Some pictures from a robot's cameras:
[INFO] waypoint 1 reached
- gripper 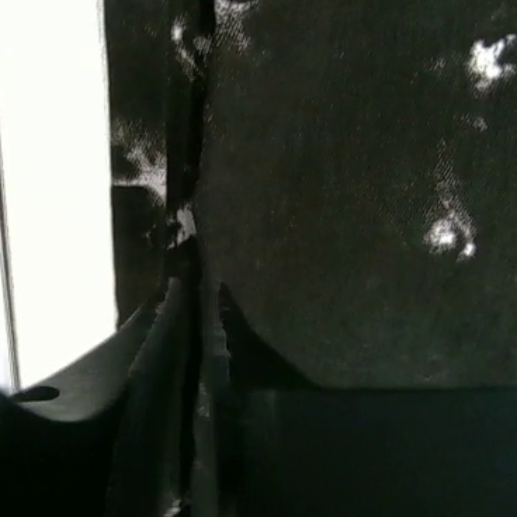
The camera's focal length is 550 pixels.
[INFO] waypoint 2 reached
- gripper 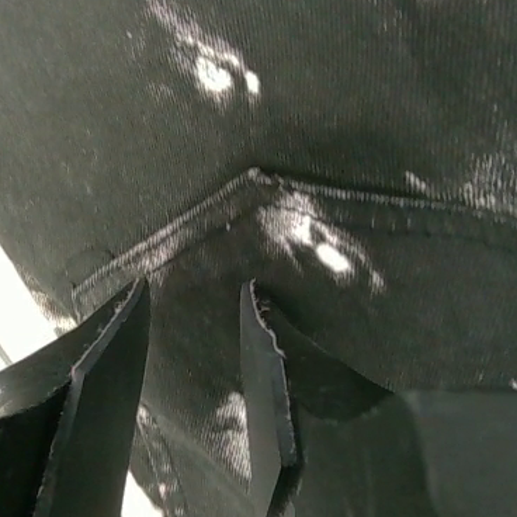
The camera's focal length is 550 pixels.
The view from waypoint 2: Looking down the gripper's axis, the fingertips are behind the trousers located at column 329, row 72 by 0.9 centimeters.
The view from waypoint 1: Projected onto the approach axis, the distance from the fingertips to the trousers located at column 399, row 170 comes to 4.1 centimeters.
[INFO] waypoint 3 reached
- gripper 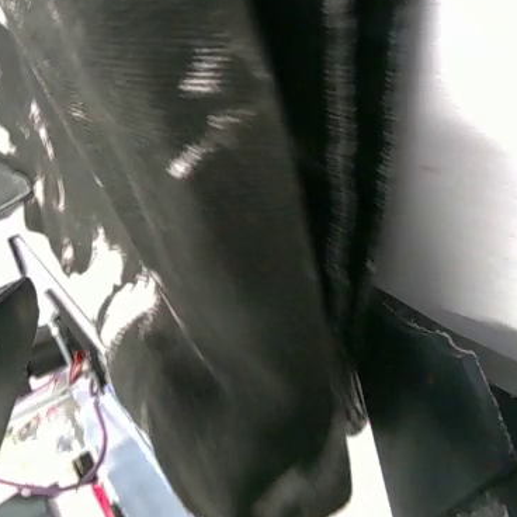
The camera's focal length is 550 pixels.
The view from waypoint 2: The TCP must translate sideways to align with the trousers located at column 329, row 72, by 2.8 centimeters right.
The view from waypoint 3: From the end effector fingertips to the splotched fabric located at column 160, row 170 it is 4.9 centimeters.
